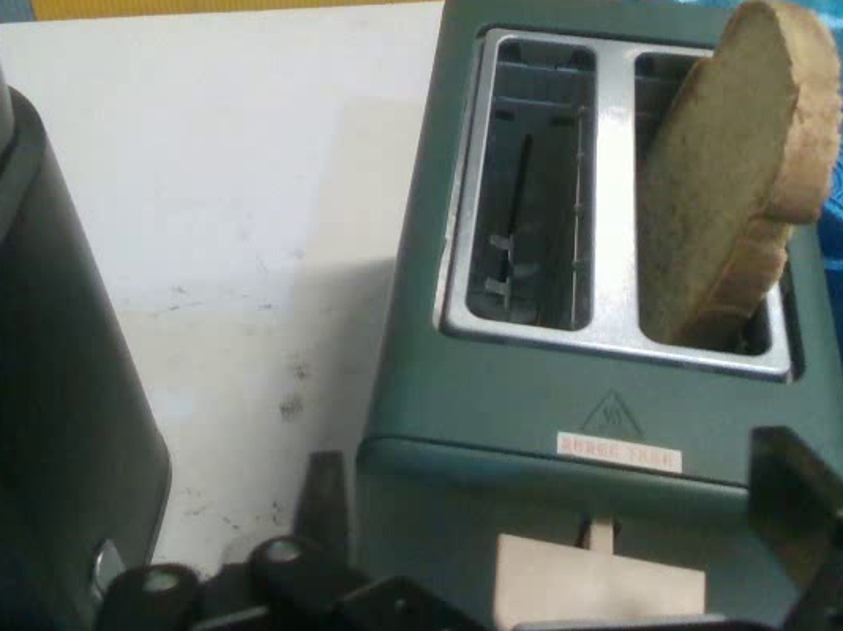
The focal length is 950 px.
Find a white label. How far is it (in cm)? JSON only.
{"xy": [618, 448], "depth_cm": 23.8}
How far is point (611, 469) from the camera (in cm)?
23.5
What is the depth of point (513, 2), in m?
0.362
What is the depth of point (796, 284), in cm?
27.5
